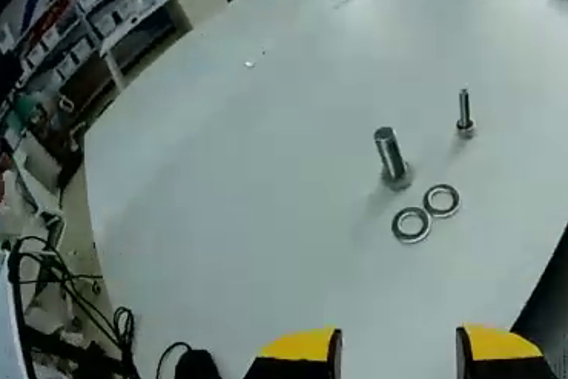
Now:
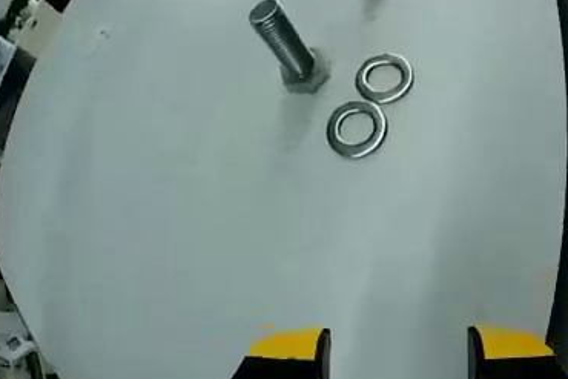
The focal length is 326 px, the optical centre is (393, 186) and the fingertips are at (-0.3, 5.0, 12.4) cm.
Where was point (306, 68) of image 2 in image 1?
[398, 174]
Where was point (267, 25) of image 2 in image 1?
[383, 144]
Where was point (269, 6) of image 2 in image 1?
[387, 133]
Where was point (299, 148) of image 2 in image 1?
[371, 222]
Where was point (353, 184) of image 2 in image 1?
[394, 261]
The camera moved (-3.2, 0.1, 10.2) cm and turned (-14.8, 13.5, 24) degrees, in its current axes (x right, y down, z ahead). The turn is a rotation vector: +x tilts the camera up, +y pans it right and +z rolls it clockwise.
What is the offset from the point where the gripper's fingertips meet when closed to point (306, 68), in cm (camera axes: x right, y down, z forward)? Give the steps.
Match in image 1: (398, 174)
Lens distortion: too large to triangulate
Estimated depth ≈ 18.7 cm
Right of the camera ≈ -5.4 cm
Down from the camera ≈ -7.3 cm
From the fingertips = (right, down, depth) - fingertips = (-5.4, -7.3, 18.7) - (-0.3, 5.0, 12.4) = (-5.1, -12.3, 6.3) cm
Would closing now pinch that exact spot? no
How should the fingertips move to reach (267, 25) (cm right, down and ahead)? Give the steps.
Match in image 1: (383, 144)
Lens distortion: too large to triangulate
Estimated depth ≈ 14.4 cm
Right of the camera ≈ -6.5 cm
Down from the camera ≈ -8.3 cm
From the fingertips = (right, down, depth) - fingertips = (-6.5, -8.3, 14.4) - (-0.3, 5.0, 12.4) = (-6.2, -13.3, 2.0) cm
Would closing now pinch that exact spot? no
